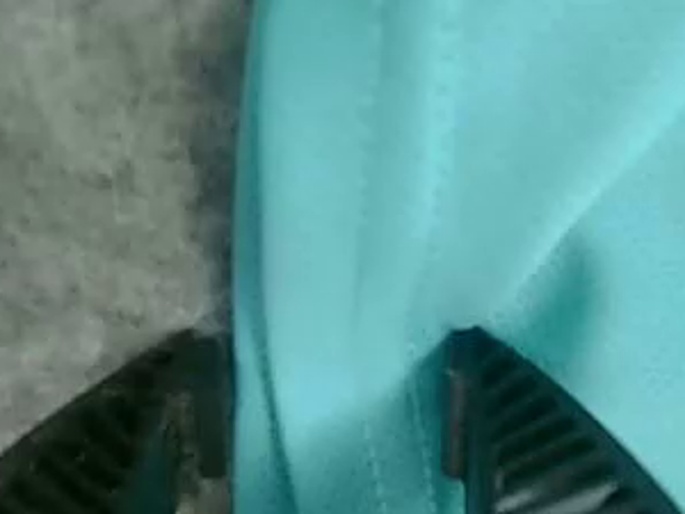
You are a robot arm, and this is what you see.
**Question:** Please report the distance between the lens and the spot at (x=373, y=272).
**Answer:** 10.9 centimetres

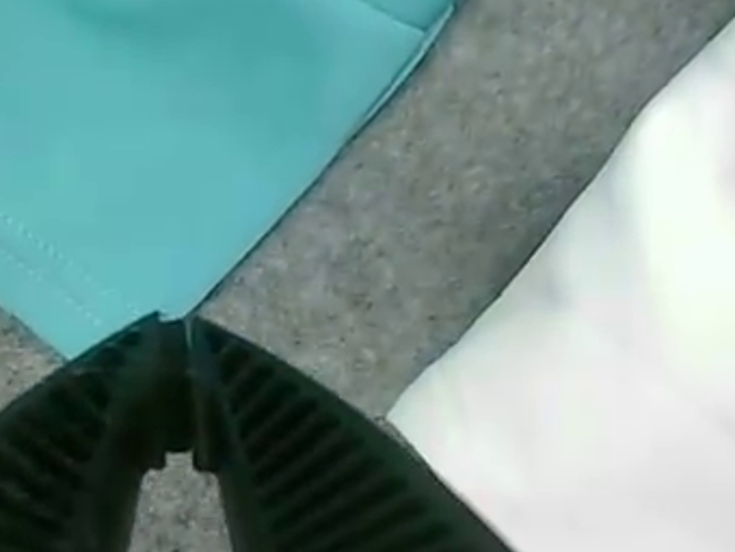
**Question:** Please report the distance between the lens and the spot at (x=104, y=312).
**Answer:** 21.3 centimetres

